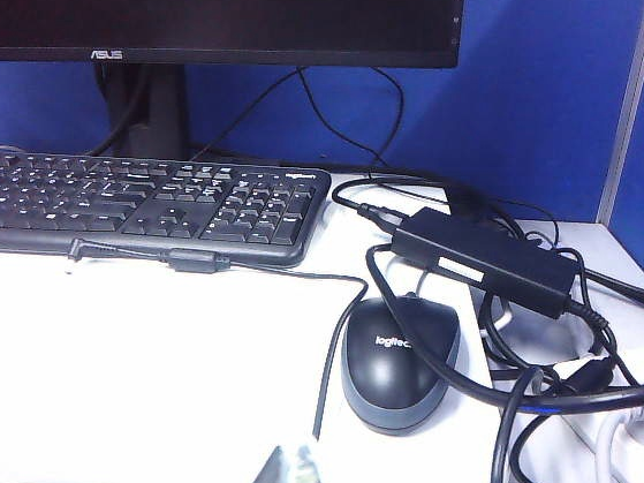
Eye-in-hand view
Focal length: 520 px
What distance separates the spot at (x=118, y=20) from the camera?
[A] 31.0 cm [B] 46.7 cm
B
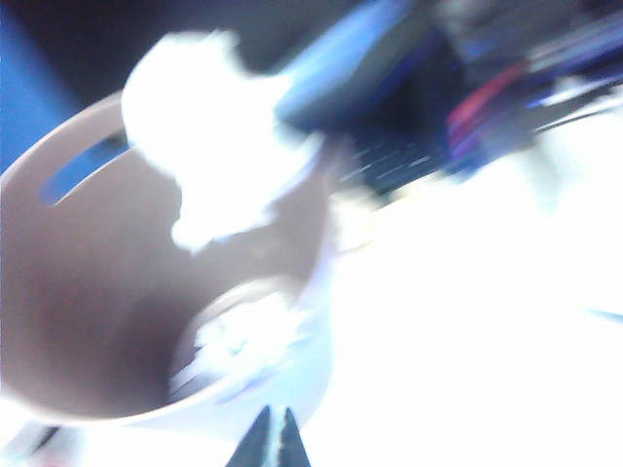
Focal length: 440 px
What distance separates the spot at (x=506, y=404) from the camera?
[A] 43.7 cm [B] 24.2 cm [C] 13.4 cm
A
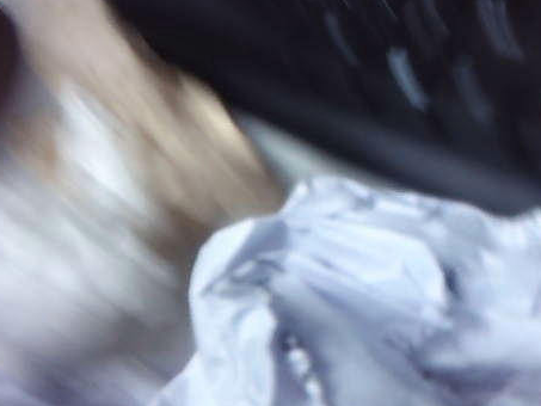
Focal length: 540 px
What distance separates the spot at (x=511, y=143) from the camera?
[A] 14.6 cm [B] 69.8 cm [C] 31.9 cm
A
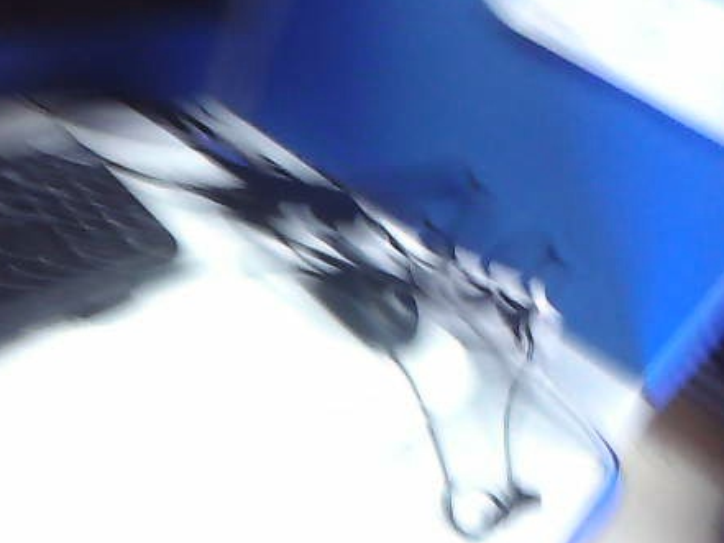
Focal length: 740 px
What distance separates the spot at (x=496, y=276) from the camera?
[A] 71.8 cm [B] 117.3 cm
A
